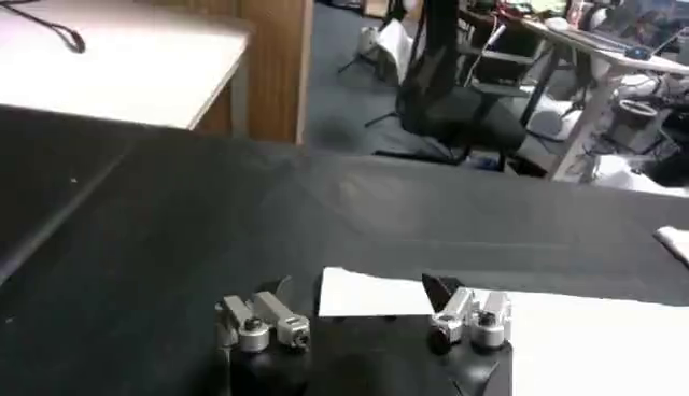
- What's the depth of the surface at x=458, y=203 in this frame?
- 37.1cm.
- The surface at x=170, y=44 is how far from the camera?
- 67.1cm.
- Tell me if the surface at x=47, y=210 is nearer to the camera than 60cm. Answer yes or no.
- Yes.
